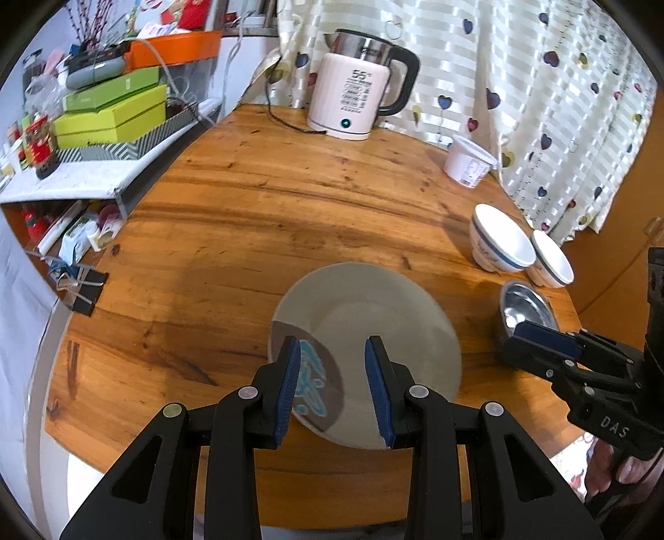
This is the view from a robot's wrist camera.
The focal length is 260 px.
What depth would a depth sensor at the camera report for the point at (205, 386)? [inches]
Approx. 6.3 inches
What depth would a depth sensor at the camera report for the point at (163, 307)? [inches]
Approx. 7.4 inches
What depth would a depth sensor at the camera report for the point at (378, 285)? [inches]
Approx. 8.5 inches
What depth would a depth sensor at the camera report for the point at (382, 123)? [inches]
Approx. 23.4 inches
